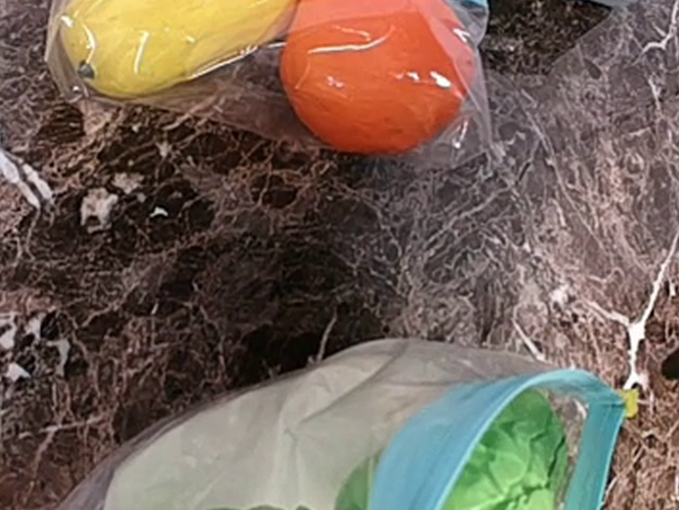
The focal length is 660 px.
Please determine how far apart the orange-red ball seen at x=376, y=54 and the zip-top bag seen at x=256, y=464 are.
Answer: Approximately 14.4 centimetres
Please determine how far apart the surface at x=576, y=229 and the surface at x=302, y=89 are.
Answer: Approximately 18.7 centimetres
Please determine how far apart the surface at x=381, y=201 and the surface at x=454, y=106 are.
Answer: Approximately 6.2 centimetres
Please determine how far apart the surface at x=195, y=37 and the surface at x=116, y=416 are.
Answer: Approximately 12.5 centimetres
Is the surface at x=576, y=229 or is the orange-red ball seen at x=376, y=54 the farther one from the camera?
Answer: The surface at x=576, y=229
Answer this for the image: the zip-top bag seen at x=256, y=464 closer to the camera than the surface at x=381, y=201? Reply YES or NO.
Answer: YES
